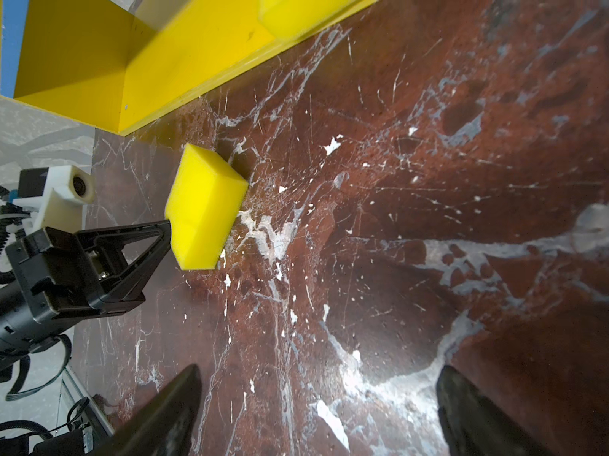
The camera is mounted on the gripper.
From this vantage point, how far off is the point at (566, 385)? Round it. Tell me briefly.
The scene depth at the point at (566, 385) is 9 cm.
how much further back is the point at (399, 94) compared to the point at (524, 293)
Round it. Answer in a sentence.
The point at (399, 94) sits deeper in the scene than the point at (524, 293), by 4 cm.
The point at (219, 349) vs the point at (462, 344): is the first one farther from the camera? Yes or no?
yes
Find the real distance, not the image one, between the point at (219, 349) and the point at (342, 50). Round it. Answer in a sentence.
Taking depth into account, the point at (219, 349) and the point at (342, 50) are 24 cm apart.
If I'm looking through this camera, how far away is the point at (342, 50)? Round it. Answer in a sentence.
The estimated depth of the point at (342, 50) from the camera is 17 cm.
So how far away from us is the point at (524, 238) in this picture? Round it. Answer in a sentence.
As far as I can tell, the point at (524, 238) is 10 cm from the camera.
Find the distance between the point at (524, 293) and the point at (524, 238). Round it. Answer in a sentence.
The point at (524, 293) and the point at (524, 238) sit about 2 cm from each other.
